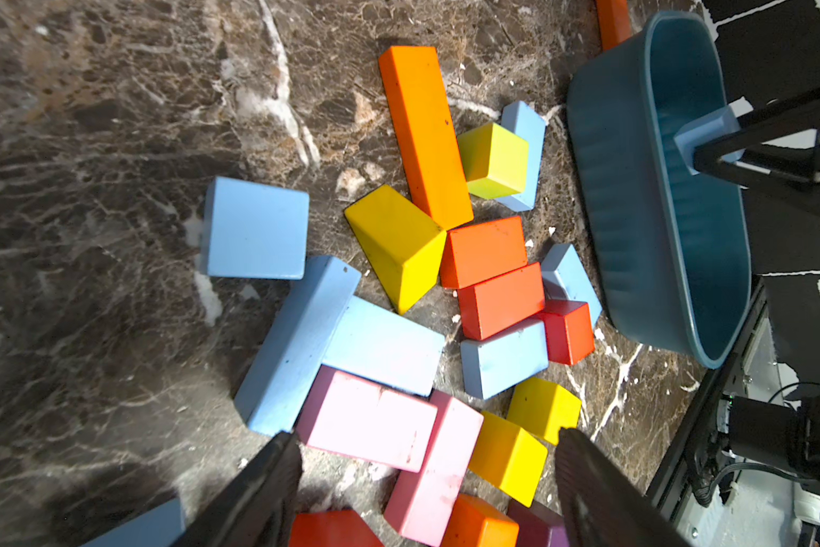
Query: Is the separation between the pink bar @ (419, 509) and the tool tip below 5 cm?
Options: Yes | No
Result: No
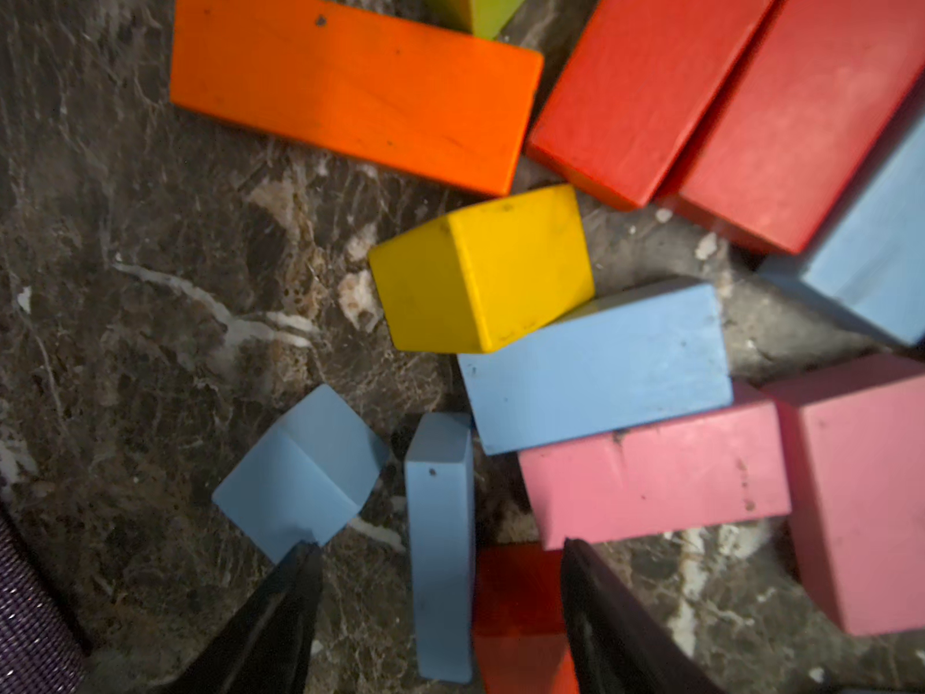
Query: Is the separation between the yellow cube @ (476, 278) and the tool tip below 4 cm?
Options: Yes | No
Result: No
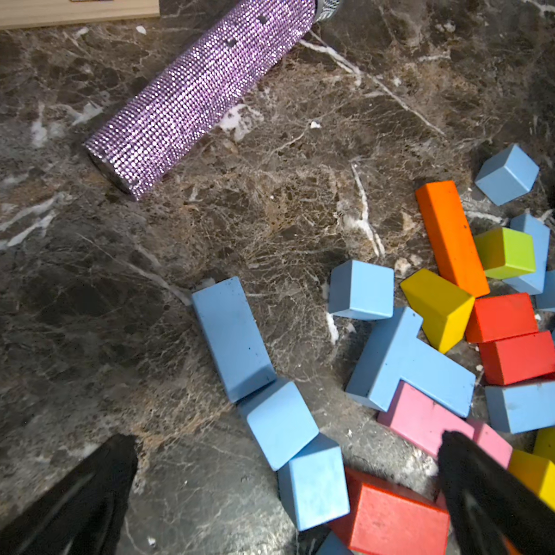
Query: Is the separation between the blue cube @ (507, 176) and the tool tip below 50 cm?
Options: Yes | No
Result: Yes
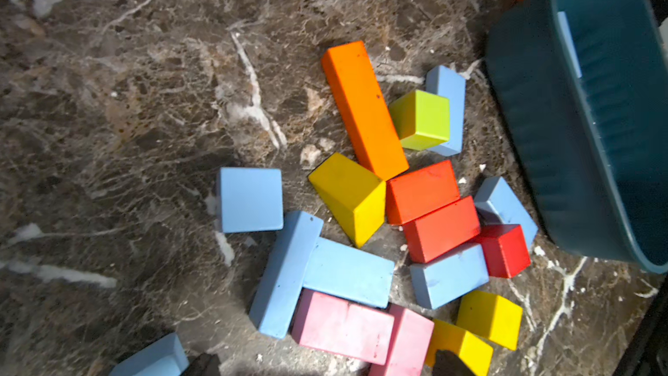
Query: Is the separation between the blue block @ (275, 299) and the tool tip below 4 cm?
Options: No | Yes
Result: No
